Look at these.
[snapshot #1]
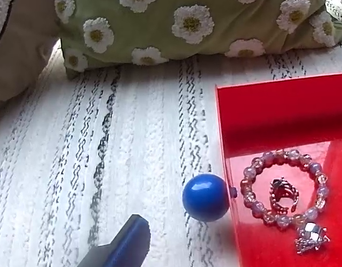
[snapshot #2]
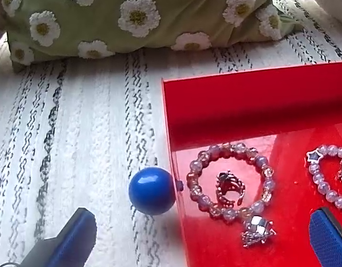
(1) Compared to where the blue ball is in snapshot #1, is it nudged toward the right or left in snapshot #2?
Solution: left
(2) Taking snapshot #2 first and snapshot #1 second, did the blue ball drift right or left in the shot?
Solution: right
